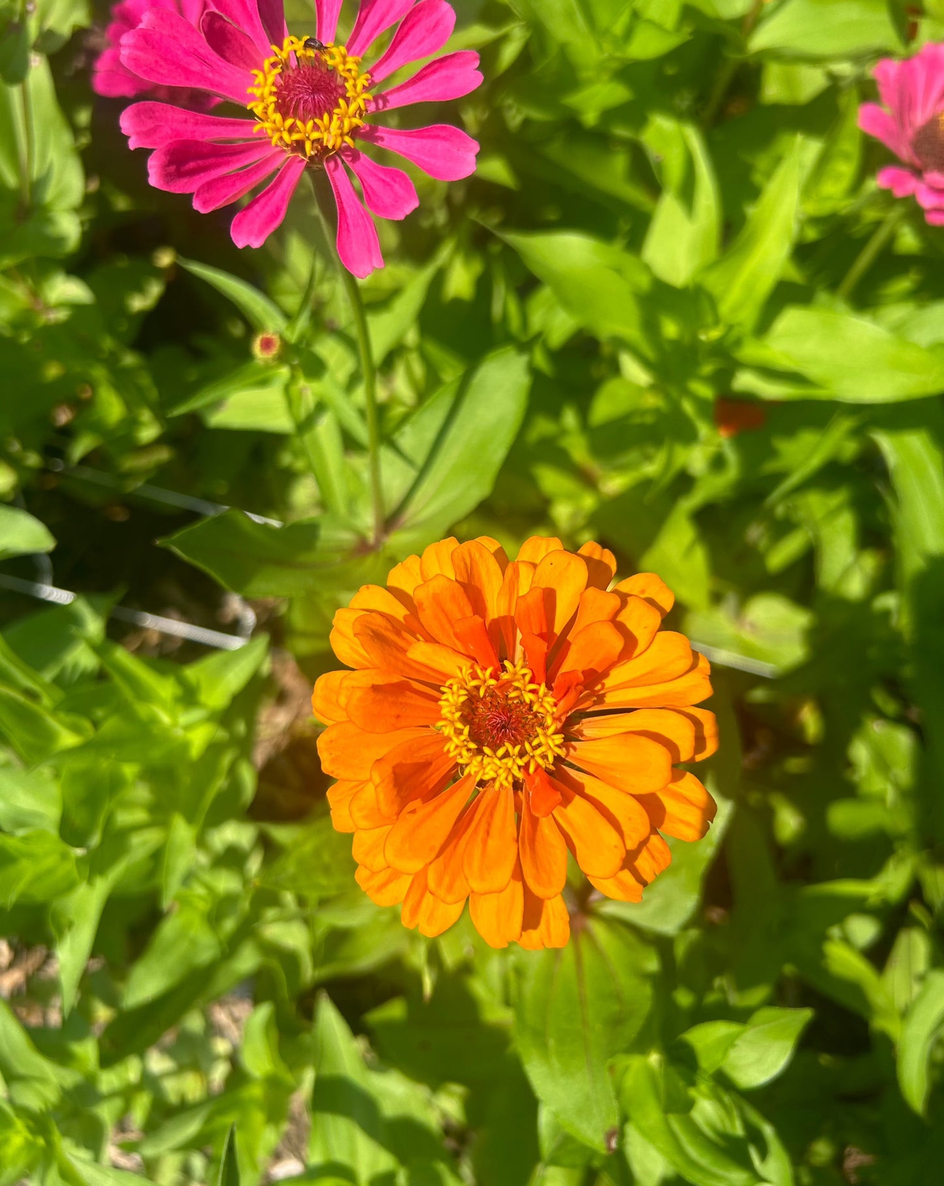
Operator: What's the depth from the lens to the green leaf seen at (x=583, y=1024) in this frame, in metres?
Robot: Depth: 0.279 m.
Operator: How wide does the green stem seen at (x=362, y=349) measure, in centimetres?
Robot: About 0.3 cm across.
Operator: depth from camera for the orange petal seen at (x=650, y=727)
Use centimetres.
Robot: Roughly 22.9 cm from the viewpoint.
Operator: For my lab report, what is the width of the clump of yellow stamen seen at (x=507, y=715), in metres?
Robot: About 0.025 m across.
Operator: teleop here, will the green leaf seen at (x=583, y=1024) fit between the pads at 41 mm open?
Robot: Yep.
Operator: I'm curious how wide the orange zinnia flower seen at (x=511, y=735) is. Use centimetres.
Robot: Something like 8.2 cm.
